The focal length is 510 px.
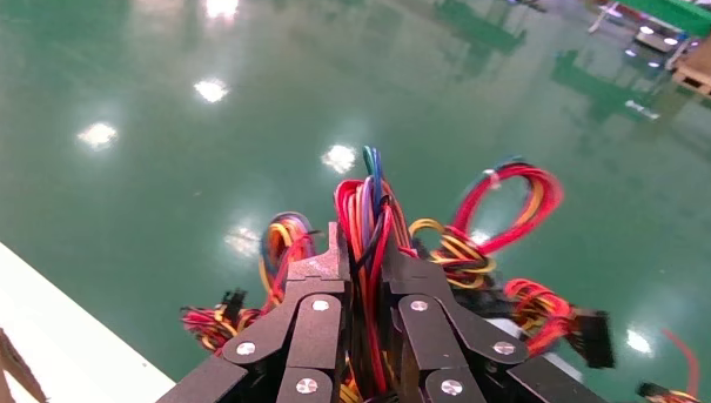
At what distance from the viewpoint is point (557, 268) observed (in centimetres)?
221.1

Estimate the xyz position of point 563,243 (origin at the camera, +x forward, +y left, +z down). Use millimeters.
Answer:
(2348, -932, 195)

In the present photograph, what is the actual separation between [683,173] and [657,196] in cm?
47.4

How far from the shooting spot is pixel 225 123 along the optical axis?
2164mm

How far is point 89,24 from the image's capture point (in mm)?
2426

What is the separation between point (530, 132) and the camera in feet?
9.947

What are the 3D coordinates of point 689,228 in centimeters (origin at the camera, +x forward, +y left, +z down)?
(277.1, -175.1, 14.8)

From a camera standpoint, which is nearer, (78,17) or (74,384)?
(74,384)

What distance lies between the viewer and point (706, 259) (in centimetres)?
260.2

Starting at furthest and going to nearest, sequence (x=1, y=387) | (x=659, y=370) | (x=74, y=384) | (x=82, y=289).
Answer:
(x=659, y=370) → (x=82, y=289) → (x=74, y=384) → (x=1, y=387)

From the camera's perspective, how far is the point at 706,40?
4.770 meters

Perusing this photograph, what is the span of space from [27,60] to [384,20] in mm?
2261

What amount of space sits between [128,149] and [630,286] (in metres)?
2.153

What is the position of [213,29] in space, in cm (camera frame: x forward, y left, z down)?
(274.2, 76.0, -90.9)

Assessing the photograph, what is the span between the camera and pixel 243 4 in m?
3.104

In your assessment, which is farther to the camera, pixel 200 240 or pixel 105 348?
pixel 200 240

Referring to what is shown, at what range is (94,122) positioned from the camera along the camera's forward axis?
192.2 cm

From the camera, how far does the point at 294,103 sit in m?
2.456

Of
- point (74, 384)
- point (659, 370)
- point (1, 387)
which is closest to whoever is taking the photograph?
point (1, 387)

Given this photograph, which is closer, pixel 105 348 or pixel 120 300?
pixel 105 348

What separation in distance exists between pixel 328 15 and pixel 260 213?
1961mm

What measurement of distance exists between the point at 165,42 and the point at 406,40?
62.93 inches

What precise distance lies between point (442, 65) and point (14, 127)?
2444 mm
